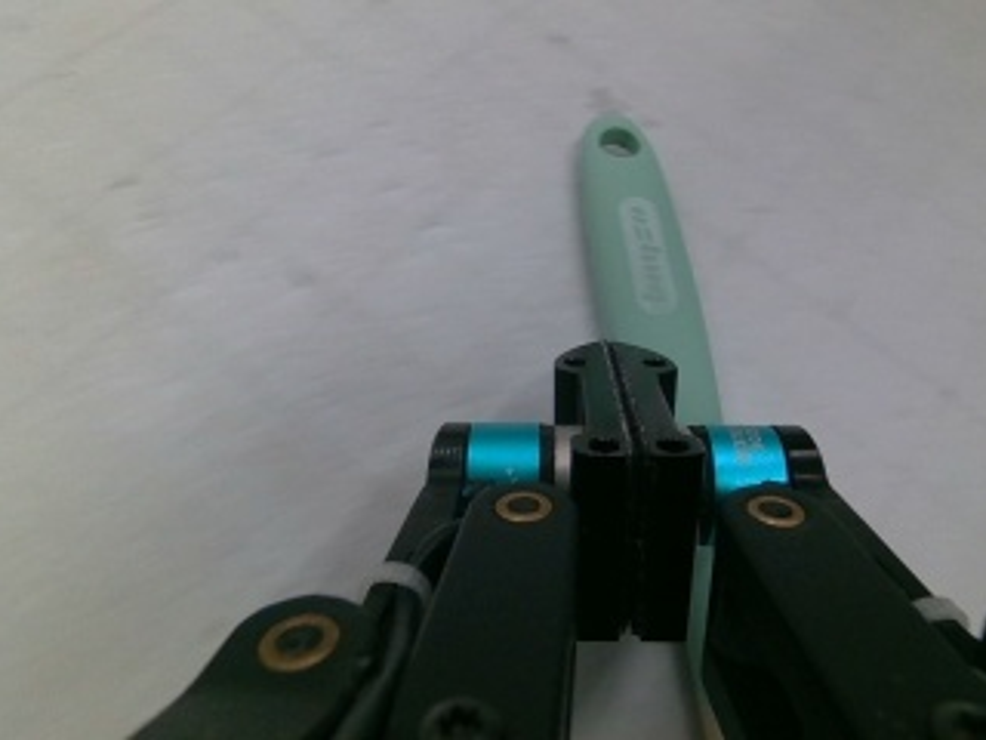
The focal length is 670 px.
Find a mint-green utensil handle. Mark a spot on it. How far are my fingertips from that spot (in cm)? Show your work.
Where the fingertips would meet: pixel (602, 414), depth ~ 11.4 cm
Mint-green utensil handle: pixel (639, 245), depth ~ 12.4 cm
Forward = object depth - fingertip depth = 12.4 - 11.4 = 1.0 cm
Right of the fingertips ~ 0.8 cm
Down from the fingertips ~ -3.1 cm
Total distance = sqrt(forward**2 + right**2 + down**2) = sqrt(1.0**2 + 0.8**2 + (-3.1)**2) = 3.4 cm
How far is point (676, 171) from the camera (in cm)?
13.8
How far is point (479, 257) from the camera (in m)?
0.124
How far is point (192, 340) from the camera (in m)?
0.112
